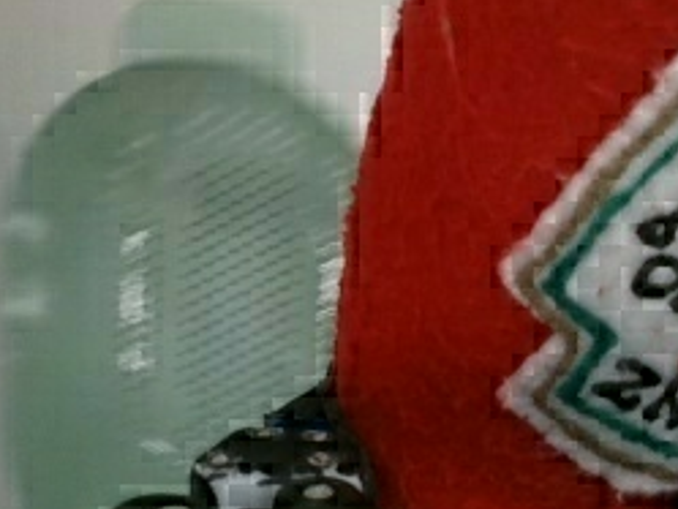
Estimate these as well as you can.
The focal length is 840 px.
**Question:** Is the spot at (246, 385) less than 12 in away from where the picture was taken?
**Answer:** nope

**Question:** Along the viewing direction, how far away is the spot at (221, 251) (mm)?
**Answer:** 407 mm

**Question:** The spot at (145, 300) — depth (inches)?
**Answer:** 15.8 in

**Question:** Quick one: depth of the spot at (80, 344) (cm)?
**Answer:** 39.8 cm

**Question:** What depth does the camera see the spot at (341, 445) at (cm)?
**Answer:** 12.7 cm

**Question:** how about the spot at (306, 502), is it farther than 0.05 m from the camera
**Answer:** yep

